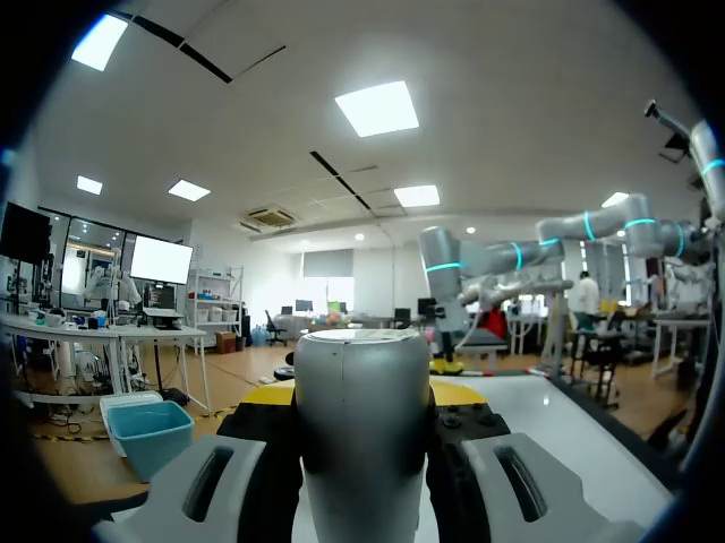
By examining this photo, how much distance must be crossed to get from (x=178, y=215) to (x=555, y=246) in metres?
5.404

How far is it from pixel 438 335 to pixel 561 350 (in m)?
2.050

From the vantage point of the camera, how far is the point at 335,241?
522.8 centimetres

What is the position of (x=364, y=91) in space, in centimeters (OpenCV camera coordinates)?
(-3.3, -146.7, 143.4)

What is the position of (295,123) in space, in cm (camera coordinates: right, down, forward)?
(-69.3, -148.1, 184.4)

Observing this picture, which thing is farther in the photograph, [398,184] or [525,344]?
[525,344]

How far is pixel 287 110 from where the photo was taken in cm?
164.3

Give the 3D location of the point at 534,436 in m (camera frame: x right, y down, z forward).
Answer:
(0.301, 0.285, 0.287)

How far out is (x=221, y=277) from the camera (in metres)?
4.151

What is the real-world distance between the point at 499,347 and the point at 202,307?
4710 mm

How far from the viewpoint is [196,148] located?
188.1 cm

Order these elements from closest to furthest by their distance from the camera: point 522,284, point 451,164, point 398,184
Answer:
point 522,284 → point 451,164 → point 398,184

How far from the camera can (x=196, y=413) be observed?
141.3 cm

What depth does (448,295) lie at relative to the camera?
608 mm

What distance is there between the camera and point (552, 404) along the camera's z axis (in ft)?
1.279

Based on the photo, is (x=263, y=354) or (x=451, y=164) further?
(x=263, y=354)

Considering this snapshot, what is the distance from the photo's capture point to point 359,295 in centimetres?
524.7

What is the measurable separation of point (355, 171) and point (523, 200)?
2.647m

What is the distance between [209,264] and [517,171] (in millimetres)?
5521

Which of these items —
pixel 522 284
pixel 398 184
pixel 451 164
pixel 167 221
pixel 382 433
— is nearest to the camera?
pixel 382 433

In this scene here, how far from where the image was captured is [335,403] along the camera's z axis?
7.0 cm

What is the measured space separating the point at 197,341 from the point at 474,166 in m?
5.148
